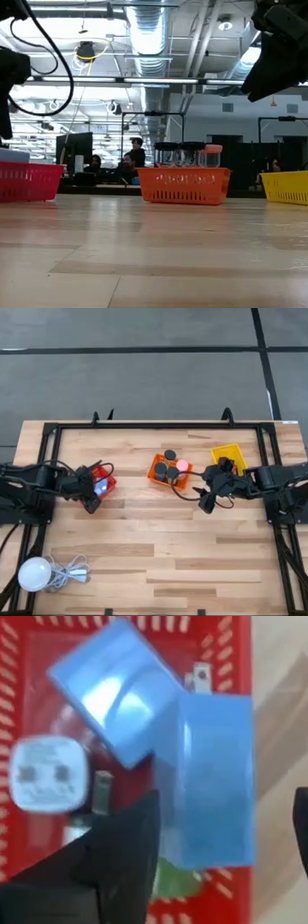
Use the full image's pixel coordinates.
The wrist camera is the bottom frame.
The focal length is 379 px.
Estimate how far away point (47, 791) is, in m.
0.148
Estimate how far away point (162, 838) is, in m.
0.130
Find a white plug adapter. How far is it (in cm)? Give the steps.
Location: (50, 775)
Edges: (9, 774), (90, 774)
Size in pixels = 90 − 9 = 81 px
Physical size ≈ 3.1 cm
Distance = focal length × physical size / size in pixels = 379 × 3.1 / 81 = 14.5 cm
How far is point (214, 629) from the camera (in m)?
0.174
